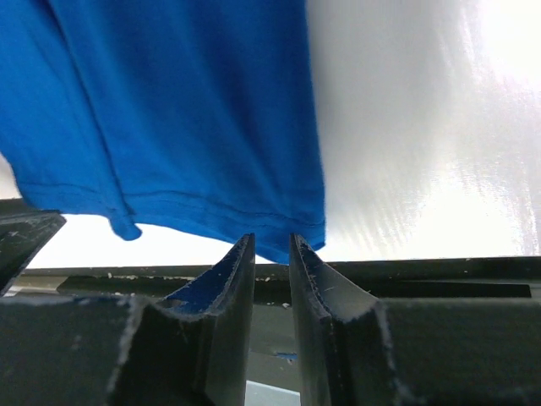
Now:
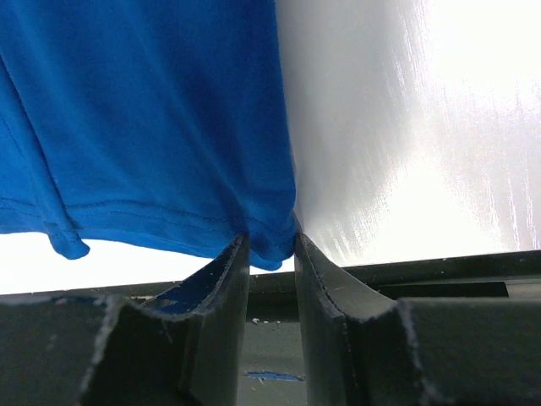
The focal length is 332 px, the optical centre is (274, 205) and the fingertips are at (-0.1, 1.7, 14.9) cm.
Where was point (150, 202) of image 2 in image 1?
[195, 194]
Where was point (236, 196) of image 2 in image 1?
[268, 193]
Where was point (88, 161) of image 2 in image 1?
[144, 156]
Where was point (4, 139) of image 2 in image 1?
[75, 136]
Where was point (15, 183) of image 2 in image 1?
[82, 172]
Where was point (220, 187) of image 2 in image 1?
[254, 184]
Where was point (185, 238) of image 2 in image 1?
[221, 229]
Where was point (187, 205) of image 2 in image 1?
[226, 198]
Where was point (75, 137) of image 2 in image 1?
[137, 137]
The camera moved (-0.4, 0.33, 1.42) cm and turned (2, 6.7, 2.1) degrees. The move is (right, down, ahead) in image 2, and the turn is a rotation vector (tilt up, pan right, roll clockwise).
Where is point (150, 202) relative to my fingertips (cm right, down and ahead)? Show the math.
In image 1: (195, 194)
Lens distortion: small
With the camera's turn undone = (195, 194) rotated by (-2, -6.7, -2.1) degrees = (152, 209)
Disparity in y = 209 − 202 = 7 px, too small to triangulate
Depth by eye ≈ 15.5 cm
Right of the camera = (x − centre x) × depth ÷ focal length = (150 − 274) × 15.5 ÷ 332 = -5.8 cm
Down from the camera = (y − centre y) × depth ÷ focal length = (202 − 205) × 15.5 ÷ 332 = -0.1 cm
From the fingertips = (right, down, depth) − fingertips = (-5.8, -0.1, 15.5) − (-0.1, 1.7, 14.9) = (-5.7, -1.8, 0.6) cm
Between the fingers? no
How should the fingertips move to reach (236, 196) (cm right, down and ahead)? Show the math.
In image 1: (268, 193)
Lens distortion: small
With the camera's turn undone = (268, 193) rotated by (-2, -6.7, -2.1) degrees = (229, 205)
Disparity in y = 205 − 196 = 9 px, too small to triangulate
Depth by eye ≈ 13.6 cm
Right of the camera = (x − centre x) × depth ÷ focal length = (236 − 274) × 13.6 ÷ 332 = -1.6 cm
Down from the camera = (y − centre y) × depth ÷ focal length = (196 − 205) × 13.6 ÷ 332 = -0.4 cm
From the fingertips = (right, down, depth) − fingertips = (-1.6, -0.4, 13.6) − (-0.1, 1.7, 14.9) = (-1.5, -2.1, -1.3) cm
Between the fingers? no
